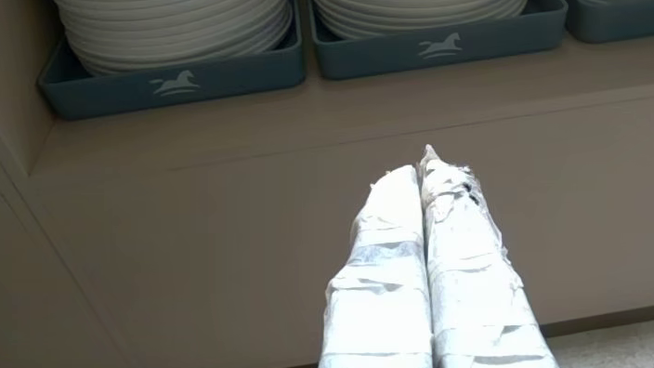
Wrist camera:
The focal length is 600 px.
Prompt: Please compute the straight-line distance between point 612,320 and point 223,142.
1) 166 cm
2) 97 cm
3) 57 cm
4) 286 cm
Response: 3)

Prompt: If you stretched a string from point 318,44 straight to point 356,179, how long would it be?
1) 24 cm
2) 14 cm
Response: 2)

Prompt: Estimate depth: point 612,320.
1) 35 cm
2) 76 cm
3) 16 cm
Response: 2)

